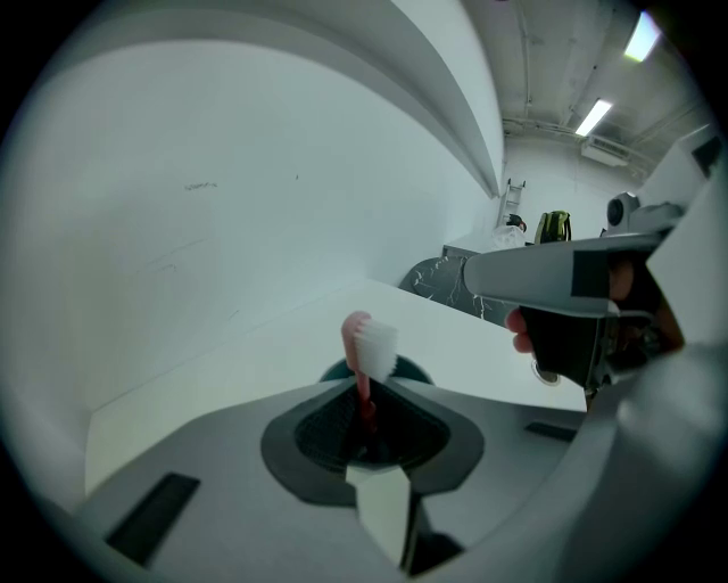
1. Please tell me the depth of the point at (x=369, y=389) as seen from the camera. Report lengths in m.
0.096 meters or so.
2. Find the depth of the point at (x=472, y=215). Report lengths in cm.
Close to 155.8 centimeters.
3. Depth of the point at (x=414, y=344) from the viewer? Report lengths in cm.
I'd say 30.3 centimeters.
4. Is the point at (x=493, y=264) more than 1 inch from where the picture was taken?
yes
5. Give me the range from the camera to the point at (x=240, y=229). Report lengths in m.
Depth: 0.249 meters.
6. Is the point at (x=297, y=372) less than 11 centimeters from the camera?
no
